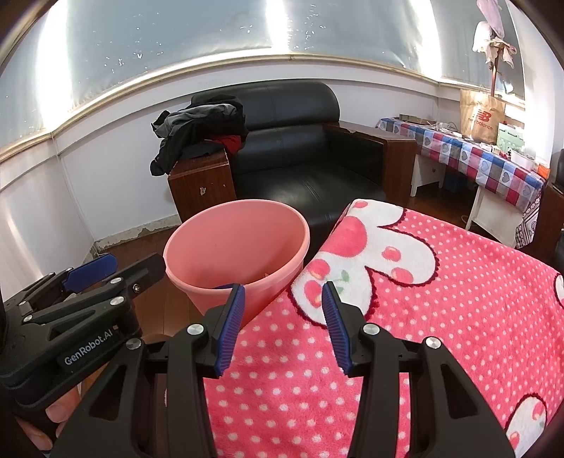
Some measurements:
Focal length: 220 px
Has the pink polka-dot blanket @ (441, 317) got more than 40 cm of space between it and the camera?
nope
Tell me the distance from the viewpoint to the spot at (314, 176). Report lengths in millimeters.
The estimated depth of the spot at (314, 176) from the camera is 899 mm.
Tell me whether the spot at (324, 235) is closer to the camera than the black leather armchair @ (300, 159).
yep
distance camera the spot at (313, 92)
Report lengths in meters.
Looking through the camera, the spot at (313, 92) is about 1.016 m away.
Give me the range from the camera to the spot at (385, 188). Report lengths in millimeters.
From the viewpoint of this photo, the spot at (385, 188) is 763 mm away.
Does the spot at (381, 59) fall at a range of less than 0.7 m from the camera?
nope
